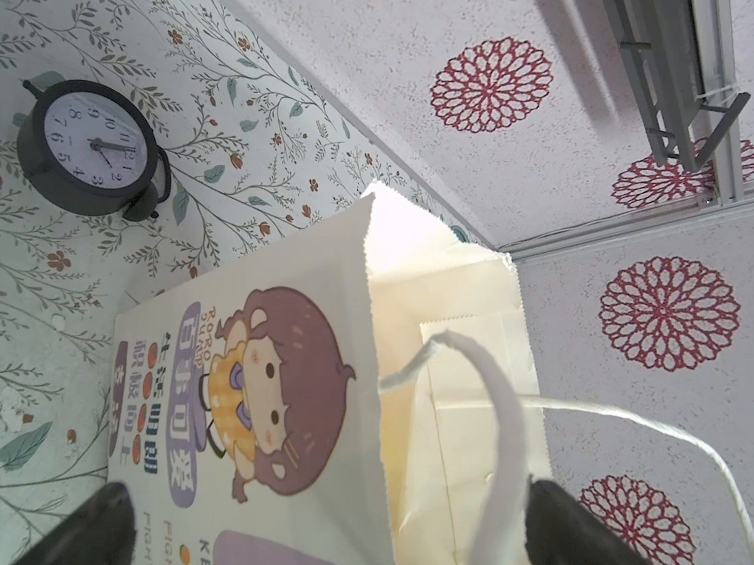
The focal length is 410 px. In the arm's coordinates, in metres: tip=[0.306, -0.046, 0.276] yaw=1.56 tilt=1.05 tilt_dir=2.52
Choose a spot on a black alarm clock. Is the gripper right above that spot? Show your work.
Black alarm clock: at (87, 150)
Where the gripper would land: (39, 452)
Gap right in the image ~ -0.013 m (measured parallel to the ground, though from here the point appears right of the landing spot)
Gap up in the image ~ 0.197 m
Image right, in the arm's axes = (cos(yaw), sin(yaw)) = (cos(1.56), sin(1.56)) = (0.011, 1.000)
Image up, in the arm's axes = (-sin(yaw), cos(yaw)) = (-1.000, 0.011)
Move = gap right * image right + gap up * image up = -0.013 * (0.011, 1.000) + 0.197 * (-1.000, 0.011) = (-0.197, -0.011) m
New position = tip + move = (0.306, -0.046) + (-0.197, -0.011) = (0.109, -0.057) m
Distance to move = sqrt((-0.197)**2 + (-0.011)**2) = 0.197 m
Lined up (within 0.02 m)? 0.197 >= 0.02, so no
